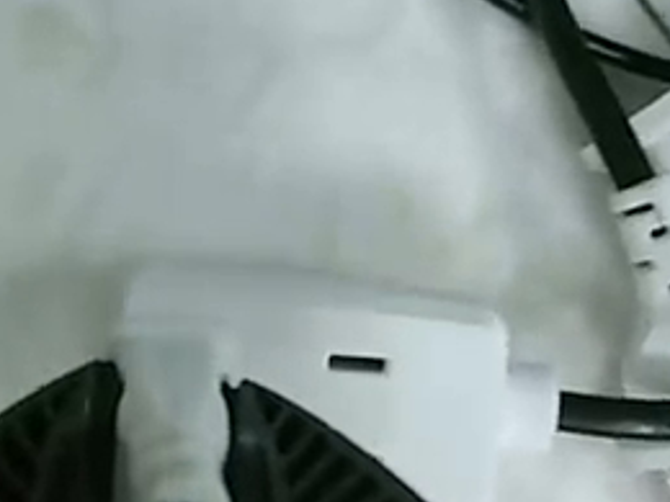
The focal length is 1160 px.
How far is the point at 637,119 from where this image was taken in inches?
6.09

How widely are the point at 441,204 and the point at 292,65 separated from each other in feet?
0.093

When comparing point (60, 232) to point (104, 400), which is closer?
point (104, 400)

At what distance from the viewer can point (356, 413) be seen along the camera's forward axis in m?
0.145

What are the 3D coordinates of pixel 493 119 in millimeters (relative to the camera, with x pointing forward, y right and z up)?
(165, 22, 18)

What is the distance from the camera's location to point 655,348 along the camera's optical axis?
0.503 feet

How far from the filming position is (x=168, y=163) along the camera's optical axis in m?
0.157

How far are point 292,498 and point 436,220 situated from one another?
0.062m

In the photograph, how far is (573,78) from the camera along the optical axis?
0.513 feet

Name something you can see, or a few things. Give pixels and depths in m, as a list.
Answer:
- white connector [325,382]: 0.145 m

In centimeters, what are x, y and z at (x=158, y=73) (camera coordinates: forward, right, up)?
(15.8, -2.4, 2.4)

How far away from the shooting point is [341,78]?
0.162 meters

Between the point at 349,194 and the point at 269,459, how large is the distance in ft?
0.176

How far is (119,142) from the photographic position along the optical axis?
0.156 metres

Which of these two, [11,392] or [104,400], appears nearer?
[104,400]

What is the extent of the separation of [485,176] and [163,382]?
60 millimetres

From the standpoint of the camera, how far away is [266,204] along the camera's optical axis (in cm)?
16.0
